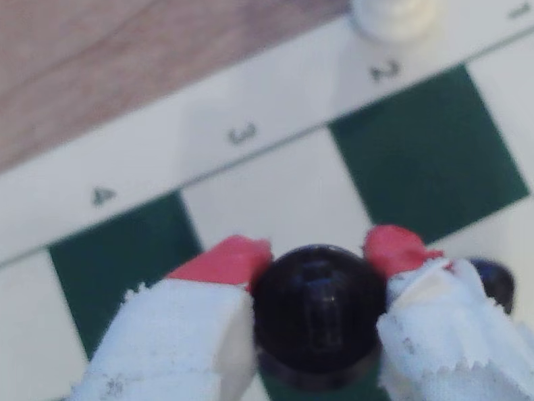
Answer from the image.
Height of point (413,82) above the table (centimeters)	0.0
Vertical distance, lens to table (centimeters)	18.9
